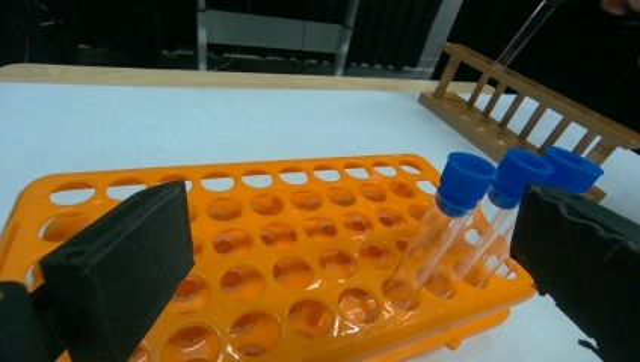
- How far back from the lens is point (x=604, y=305) in centimetres?
- roughly 6.2 cm
- What's the range from the camera to point (x=317, y=20) in centimetres?
- roughly 210.8 cm
- Which is further into the scene, point (x=193, y=334) or point (x=328, y=121)?
- point (x=328, y=121)
- distance from camera to point (x=192, y=47) in centimetres?
- roughly 202.6 cm
- Tell me which of point (x=175, y=128) and point (x=462, y=284) is more distant from the lens.
- point (x=175, y=128)
